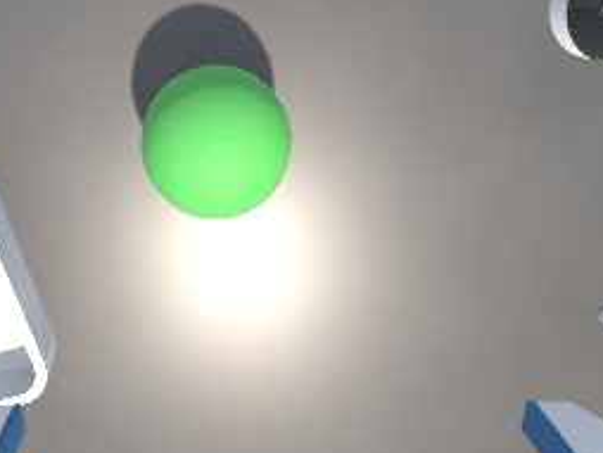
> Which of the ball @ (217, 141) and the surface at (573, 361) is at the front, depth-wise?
the ball @ (217, 141)
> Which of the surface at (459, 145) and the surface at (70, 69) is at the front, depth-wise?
the surface at (70, 69)
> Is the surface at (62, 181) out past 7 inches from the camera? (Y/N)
Y
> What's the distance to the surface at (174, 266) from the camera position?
14.0 inches
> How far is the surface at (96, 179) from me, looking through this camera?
12.9 inches
